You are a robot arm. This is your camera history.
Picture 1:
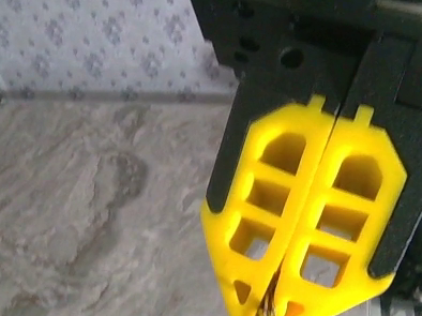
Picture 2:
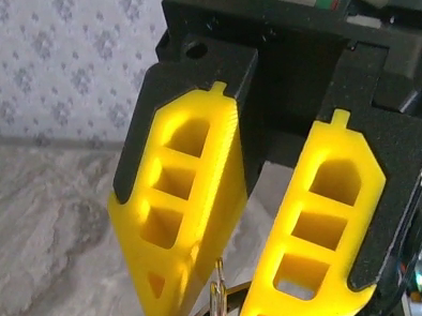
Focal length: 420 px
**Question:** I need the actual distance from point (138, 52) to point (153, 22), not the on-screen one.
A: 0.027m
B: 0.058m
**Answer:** B

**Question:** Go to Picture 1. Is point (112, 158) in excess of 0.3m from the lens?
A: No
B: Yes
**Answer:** B

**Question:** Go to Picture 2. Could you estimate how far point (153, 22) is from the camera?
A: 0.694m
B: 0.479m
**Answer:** A

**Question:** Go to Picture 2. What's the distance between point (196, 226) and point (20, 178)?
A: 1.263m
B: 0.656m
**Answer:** B

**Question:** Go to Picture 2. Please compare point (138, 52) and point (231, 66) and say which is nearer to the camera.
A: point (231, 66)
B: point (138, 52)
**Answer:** A

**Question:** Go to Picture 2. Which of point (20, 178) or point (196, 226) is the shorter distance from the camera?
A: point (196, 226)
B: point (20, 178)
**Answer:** A

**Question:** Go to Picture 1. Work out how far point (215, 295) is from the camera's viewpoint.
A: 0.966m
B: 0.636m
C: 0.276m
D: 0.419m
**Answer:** D

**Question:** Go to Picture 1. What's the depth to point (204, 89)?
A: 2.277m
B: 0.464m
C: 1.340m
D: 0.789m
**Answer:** D

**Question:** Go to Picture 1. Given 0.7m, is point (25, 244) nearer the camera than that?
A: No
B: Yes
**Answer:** B

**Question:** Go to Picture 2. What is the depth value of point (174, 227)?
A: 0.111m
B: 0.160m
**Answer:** A

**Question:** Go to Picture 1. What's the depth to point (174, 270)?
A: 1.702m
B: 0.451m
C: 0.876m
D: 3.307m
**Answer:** B

